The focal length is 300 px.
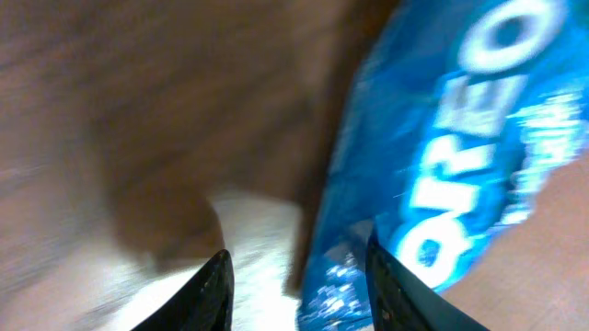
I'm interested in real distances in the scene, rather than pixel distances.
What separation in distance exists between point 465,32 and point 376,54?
0.03 m

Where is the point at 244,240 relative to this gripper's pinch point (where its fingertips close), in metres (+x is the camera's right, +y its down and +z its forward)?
(-0.016, -0.008, 0.010)

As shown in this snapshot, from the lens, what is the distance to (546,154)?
0.388 ft

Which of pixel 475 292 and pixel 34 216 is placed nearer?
pixel 34 216

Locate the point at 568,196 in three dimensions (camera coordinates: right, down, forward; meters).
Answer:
(0.136, 0.016, 0.145)

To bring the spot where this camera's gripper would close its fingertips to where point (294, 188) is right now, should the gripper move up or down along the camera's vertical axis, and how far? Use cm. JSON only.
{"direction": "up", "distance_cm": 2.6}

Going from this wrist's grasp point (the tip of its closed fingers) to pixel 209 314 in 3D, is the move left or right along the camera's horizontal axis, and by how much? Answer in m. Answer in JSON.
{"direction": "left", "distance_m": 0.020}

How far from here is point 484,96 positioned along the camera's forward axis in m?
0.10

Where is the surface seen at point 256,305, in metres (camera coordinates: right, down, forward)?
(-0.013, 0.053, 0.111)

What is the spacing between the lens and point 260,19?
91mm

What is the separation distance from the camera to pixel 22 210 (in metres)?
0.08

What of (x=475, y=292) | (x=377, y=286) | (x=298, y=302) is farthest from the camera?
(x=475, y=292)

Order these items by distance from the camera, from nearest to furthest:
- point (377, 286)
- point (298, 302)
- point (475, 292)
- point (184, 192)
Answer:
point (377, 286) → point (184, 192) → point (298, 302) → point (475, 292)

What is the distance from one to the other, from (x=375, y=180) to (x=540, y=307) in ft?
0.45

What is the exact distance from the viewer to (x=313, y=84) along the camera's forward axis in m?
0.10

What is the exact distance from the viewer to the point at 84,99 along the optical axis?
0.08 metres

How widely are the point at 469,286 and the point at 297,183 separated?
0.10m

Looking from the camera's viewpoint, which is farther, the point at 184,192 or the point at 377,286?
the point at 184,192

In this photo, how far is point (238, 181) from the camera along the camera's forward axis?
9.9 centimetres

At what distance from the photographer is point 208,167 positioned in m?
0.10

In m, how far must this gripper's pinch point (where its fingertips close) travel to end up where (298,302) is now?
0.03

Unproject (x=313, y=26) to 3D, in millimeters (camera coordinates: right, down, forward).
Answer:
(7, -44, 95)

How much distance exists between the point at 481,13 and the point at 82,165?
0.13m

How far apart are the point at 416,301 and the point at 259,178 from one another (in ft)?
0.19

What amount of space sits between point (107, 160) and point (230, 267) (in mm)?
49

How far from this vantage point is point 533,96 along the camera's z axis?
0.11m

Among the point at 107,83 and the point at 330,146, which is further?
the point at 330,146
